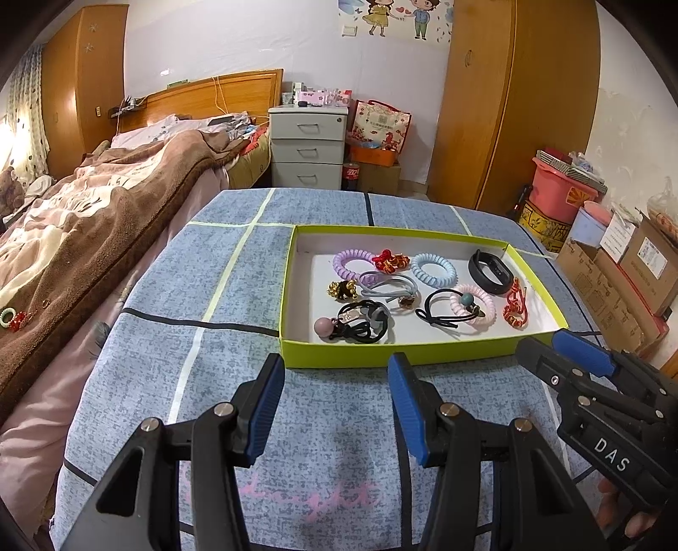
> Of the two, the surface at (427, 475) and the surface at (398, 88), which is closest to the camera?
The surface at (427, 475).
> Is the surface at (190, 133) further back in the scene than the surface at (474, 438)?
Yes.
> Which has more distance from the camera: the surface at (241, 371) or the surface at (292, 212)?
The surface at (292, 212).
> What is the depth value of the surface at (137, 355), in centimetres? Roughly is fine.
17 cm.
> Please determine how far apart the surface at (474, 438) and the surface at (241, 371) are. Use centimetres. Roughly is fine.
16 cm.
